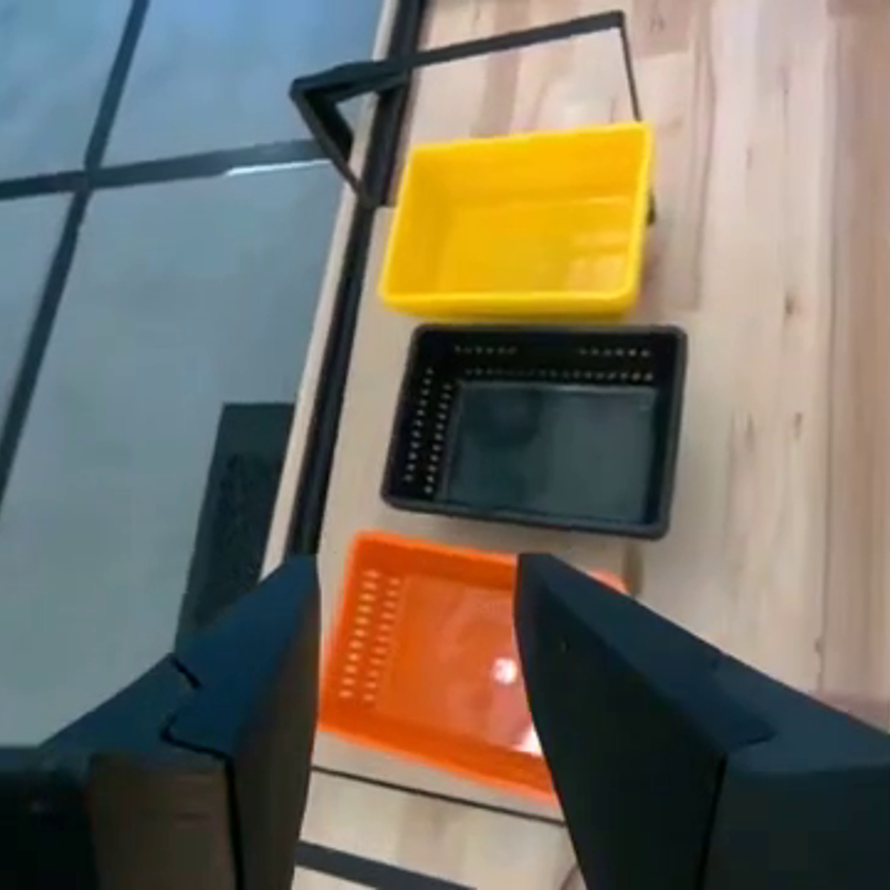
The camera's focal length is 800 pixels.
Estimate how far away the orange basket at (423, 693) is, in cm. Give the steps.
Physical span ≈ 11.8 cm
Edges: (431, 764), (479, 551)
Span in the image = √((479 − 431)² + (764 − 551)²) = 218 px
Distance = focal length × physical span ÷ span in the image = 800 × 11.8 ÷ 218 = 43.3 cm
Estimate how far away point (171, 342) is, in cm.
196.8
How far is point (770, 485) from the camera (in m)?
0.485
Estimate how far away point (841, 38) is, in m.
0.552
